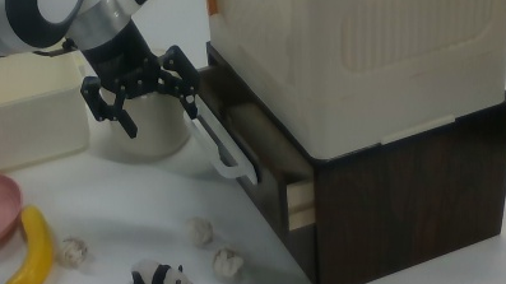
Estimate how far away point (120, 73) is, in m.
0.941
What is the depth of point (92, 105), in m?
1.013
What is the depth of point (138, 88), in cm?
98.8
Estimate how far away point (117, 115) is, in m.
1.021
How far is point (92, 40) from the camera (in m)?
0.903
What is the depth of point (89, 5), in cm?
88.1
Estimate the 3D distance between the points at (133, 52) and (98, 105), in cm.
11.0
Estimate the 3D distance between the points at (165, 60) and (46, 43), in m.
0.190
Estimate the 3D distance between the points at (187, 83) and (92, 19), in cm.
15.6
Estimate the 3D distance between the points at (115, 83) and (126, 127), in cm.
7.7
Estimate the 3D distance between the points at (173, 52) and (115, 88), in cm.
9.3
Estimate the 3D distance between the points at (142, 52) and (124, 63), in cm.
2.8
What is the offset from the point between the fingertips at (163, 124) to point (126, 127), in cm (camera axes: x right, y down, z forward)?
-4.9, 0.5, -0.3
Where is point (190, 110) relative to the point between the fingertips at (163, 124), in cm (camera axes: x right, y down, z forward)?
3.5, -1.8, -3.5
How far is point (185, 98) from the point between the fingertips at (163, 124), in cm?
6.1
